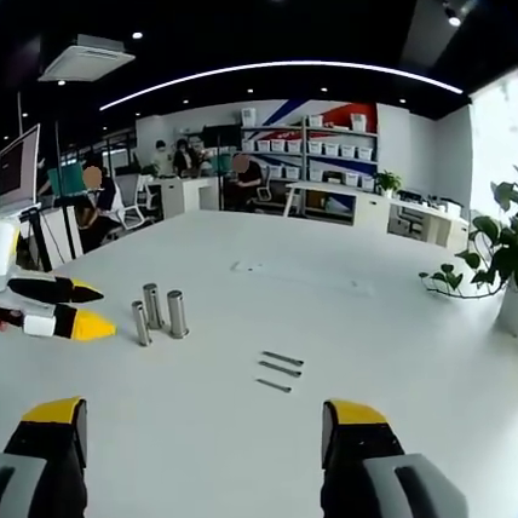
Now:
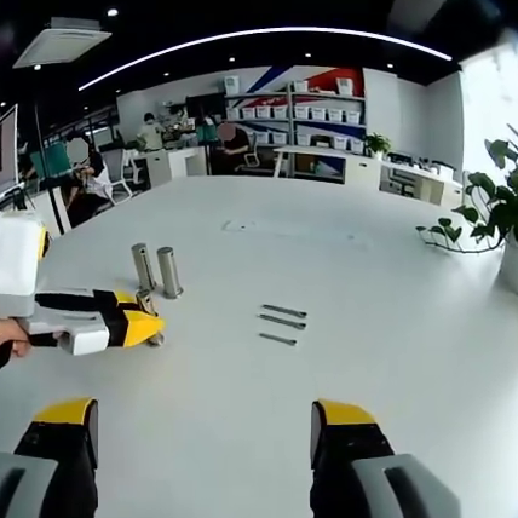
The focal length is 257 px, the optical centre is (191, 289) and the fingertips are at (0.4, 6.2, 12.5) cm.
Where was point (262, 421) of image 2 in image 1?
[253, 461]
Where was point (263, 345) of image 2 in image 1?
[260, 391]
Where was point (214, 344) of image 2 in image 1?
[214, 386]
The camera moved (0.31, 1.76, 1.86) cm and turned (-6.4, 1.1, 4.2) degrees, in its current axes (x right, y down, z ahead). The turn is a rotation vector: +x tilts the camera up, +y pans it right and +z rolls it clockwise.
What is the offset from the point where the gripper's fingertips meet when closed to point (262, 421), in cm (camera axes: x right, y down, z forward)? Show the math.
In image 1: (253, 461)
Lens distortion: too large to triangulate
Depth by eye ≈ 17.6 cm
Right of the camera ≈ 5.5 cm
Down from the camera ≈ 10.3 cm
Offset = (right, down, depth) - fingertips = (5.5, 10.3, 17.6) - (0.4, 6.2, 12.5) = (5.1, 4.1, 5.1) cm
Would the fingertips close on that exact spot? no
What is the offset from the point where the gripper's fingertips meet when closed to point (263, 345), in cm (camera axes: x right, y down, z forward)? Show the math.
In image 1: (260, 391)
Lens distortion: too large to triangulate
Depth by eye ≈ 24.2 cm
Right of the camera ≈ 7.1 cm
Down from the camera ≈ 5.5 cm
Offset = (right, down, depth) - fingertips = (7.1, 5.5, 24.2) - (0.4, 6.2, 12.5) = (6.7, -0.7, 11.7) cm
Would the fingertips close on that exact spot? no
